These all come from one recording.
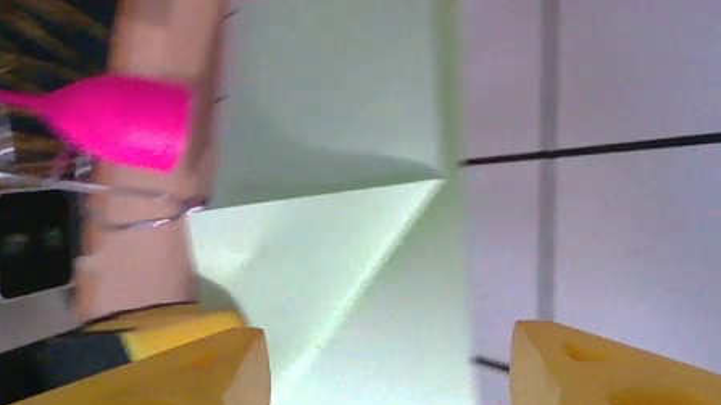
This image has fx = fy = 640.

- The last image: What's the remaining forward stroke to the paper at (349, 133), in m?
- 0.131 m.
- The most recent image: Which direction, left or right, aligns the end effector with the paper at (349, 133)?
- Left.
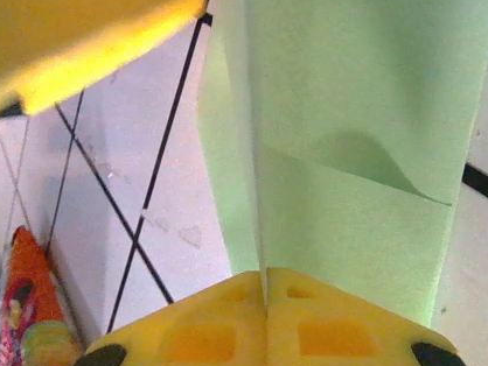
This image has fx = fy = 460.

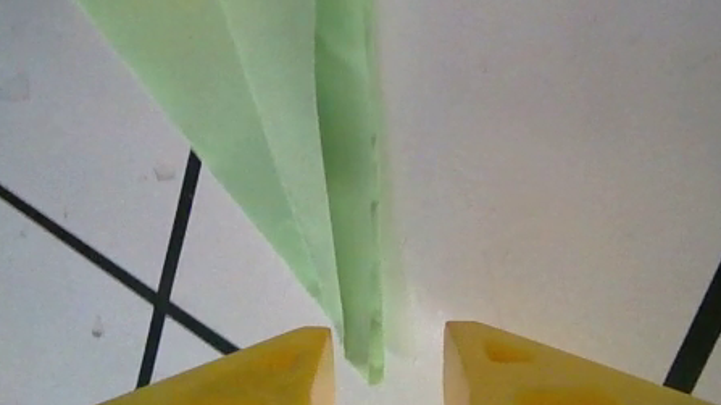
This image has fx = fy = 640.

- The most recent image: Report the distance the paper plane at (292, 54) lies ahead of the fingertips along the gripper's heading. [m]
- 0.047 m.
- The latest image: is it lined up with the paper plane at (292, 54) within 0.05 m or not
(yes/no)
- Yes.
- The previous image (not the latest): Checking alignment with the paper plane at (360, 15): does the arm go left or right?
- Right.
